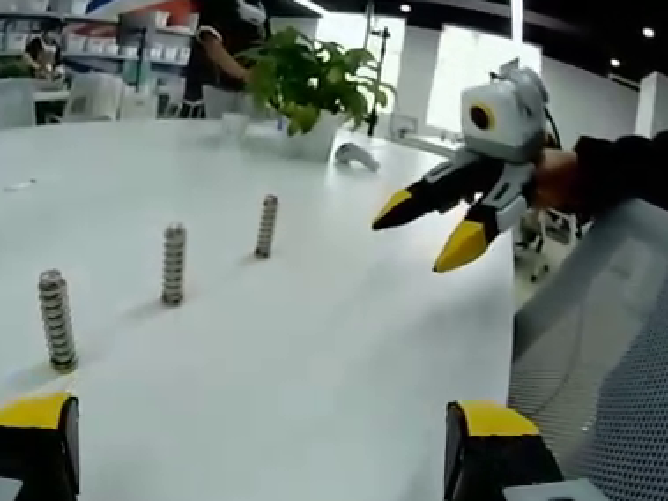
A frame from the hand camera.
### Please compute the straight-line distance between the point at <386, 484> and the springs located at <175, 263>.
roughly 0.188 m

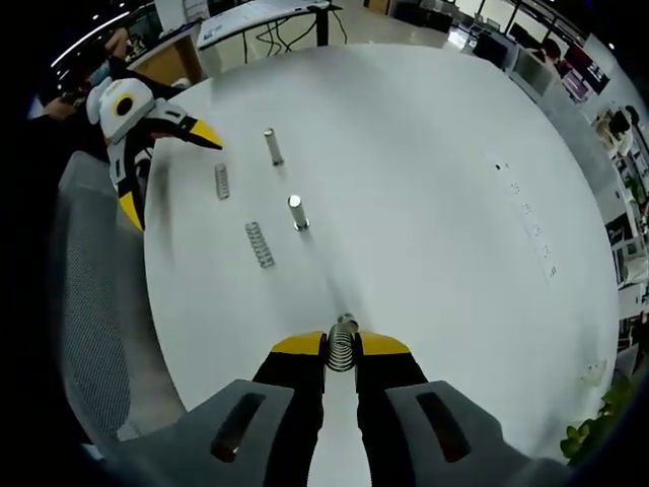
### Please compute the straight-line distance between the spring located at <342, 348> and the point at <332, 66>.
roughly 0.499 m

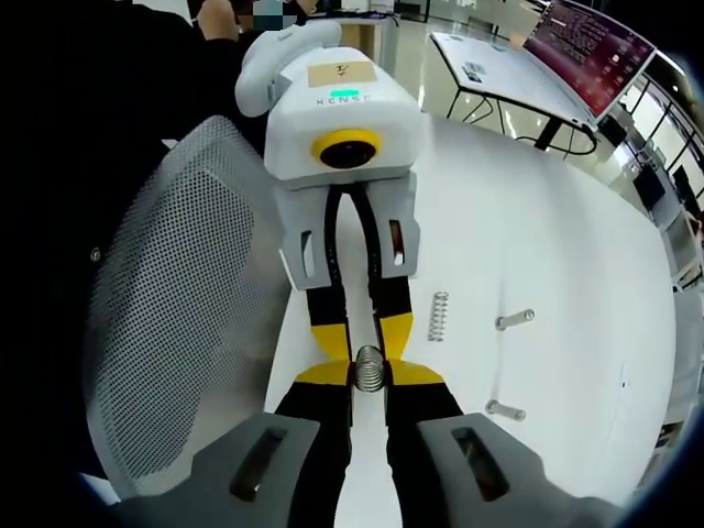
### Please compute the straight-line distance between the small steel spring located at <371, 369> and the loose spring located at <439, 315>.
roughly 0.143 m

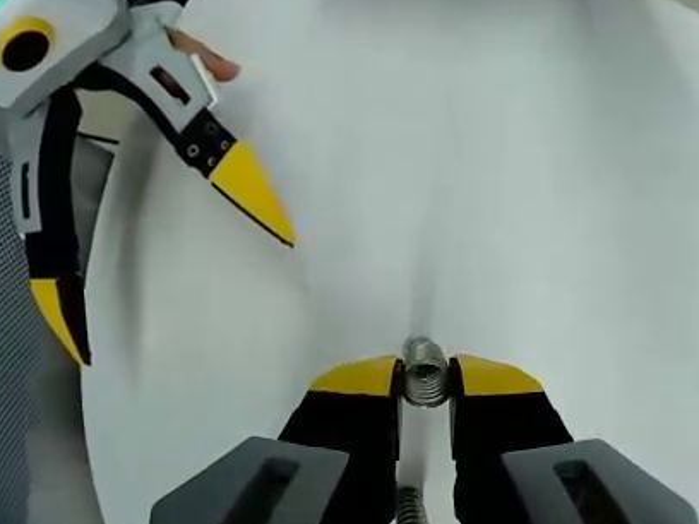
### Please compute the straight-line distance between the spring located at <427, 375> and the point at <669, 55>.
roughly 0.368 m

